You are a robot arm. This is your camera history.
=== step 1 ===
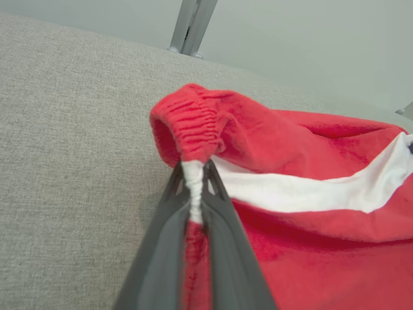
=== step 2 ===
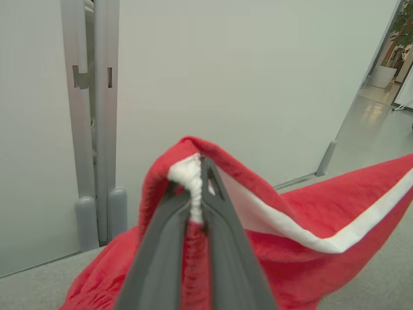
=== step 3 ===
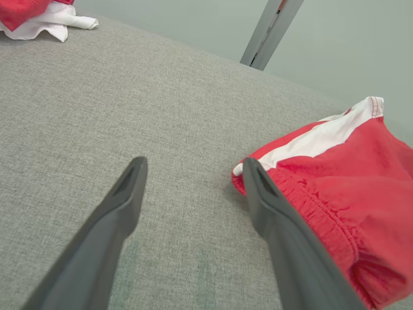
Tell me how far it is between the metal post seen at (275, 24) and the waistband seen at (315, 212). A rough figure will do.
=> 60 cm
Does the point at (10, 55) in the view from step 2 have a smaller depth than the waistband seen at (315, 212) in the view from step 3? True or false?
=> false
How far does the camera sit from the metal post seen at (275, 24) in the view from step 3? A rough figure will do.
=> 61 cm
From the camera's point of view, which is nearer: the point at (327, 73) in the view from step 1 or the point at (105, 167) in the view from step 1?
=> the point at (105, 167) in the view from step 1
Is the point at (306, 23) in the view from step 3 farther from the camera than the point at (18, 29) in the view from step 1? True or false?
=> true
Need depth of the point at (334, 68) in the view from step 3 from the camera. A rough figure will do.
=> 69 cm
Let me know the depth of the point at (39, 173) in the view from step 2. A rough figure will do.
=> 39 cm
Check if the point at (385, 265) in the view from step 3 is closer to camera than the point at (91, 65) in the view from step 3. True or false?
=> true
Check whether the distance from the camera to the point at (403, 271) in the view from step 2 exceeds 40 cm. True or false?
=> false
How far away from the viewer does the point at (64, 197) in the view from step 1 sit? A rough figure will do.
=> 13 cm
